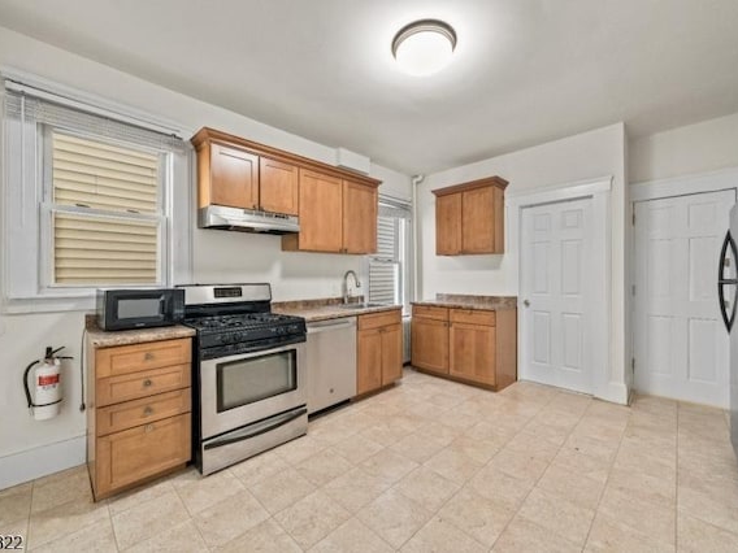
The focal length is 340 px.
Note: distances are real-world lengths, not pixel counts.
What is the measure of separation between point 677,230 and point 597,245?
0.76 metres

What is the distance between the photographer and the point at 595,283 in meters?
3.46

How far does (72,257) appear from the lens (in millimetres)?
2330

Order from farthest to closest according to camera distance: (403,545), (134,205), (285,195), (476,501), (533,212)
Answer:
(533,212) > (285,195) > (134,205) > (476,501) > (403,545)

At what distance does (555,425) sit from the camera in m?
2.87

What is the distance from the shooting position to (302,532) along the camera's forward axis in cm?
170

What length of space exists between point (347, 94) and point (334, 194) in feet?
3.35

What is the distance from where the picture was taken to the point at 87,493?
2.00 meters

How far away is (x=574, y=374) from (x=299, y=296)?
3.08m

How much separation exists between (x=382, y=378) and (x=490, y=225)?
2153 mm

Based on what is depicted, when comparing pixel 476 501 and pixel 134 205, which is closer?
pixel 476 501

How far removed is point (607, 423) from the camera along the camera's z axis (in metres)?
2.88

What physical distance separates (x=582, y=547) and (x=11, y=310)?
3.41 metres

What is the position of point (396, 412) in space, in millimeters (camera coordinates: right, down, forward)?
(260, 1262, 3140)

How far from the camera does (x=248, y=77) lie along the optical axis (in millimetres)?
2542

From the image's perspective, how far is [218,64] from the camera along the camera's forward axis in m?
2.39

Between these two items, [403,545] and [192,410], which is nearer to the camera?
[403,545]

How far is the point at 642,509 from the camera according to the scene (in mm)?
1846

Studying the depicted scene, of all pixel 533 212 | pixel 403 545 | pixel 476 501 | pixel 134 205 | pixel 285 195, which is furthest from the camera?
pixel 533 212

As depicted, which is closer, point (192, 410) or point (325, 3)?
point (325, 3)

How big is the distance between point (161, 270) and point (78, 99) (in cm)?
125

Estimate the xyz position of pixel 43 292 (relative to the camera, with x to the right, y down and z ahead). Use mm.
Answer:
(-2105, 106, 2188)

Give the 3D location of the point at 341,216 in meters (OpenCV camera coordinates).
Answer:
(-0.30, -0.64, 3.60)
